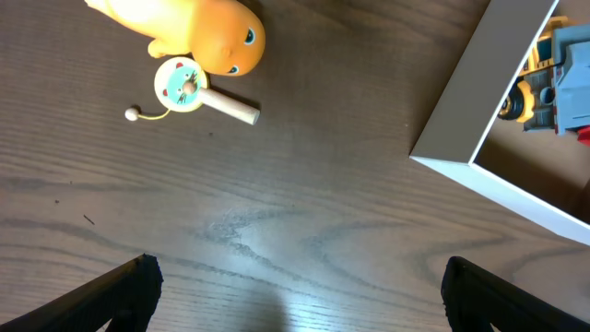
**Question:** Looking across the image horizontally, which side of the wooden handle are the gripper fingers on?
**Answer:** right

**Question:** So in this frame, is the orange figure toy near column 212, row 28 off to the left or the right of the gripper?
**Answer:** left

**Question:** After a forward step of 20 inches, would the gripper's fingertips sit short of the rattle toy near column 181, row 83?
**Answer:** no

**Question:** Does the hand show up to the right of the rattle toy near column 181, row 83 in the frame?
**Answer:** yes

**Question:** Which way does the orange figure toy near column 212, row 28 have to go in the picture to reach the wooden handle? Up or down?
**Answer:** down

